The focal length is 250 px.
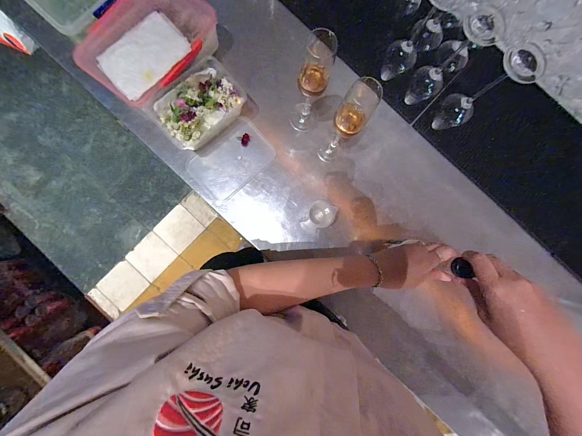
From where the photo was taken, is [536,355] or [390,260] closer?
[536,355]

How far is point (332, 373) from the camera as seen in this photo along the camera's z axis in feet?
0.763

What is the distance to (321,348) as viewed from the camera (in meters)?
0.257

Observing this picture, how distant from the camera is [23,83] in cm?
125.0

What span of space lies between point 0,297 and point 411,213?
5.173 feet

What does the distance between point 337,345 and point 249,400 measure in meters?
0.147

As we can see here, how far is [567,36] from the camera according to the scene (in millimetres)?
527

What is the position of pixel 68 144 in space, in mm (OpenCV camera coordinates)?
(-1128, -372, 1269)

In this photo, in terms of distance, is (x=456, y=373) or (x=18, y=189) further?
(x=18, y=189)

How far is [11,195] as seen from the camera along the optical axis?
1228 mm

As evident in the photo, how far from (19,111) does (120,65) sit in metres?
1.325

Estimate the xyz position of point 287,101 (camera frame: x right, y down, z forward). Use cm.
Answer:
(-0.8, -27.2, 58.2)

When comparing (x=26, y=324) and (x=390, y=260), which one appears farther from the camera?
(x=26, y=324)

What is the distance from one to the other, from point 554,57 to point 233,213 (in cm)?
80.2

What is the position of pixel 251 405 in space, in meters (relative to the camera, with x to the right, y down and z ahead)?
(-0.027, 0.126, 0.169)

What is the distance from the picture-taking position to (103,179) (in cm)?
127.7

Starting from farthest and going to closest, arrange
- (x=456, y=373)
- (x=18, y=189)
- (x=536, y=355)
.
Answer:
(x=18, y=189)
(x=456, y=373)
(x=536, y=355)

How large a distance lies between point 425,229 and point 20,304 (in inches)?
62.63

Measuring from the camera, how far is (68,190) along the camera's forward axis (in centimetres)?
125.2

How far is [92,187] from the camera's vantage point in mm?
1267

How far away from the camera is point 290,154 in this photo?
566 mm

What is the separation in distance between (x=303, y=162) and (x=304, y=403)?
461 mm

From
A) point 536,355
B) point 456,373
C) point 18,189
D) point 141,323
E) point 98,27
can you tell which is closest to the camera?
point 141,323
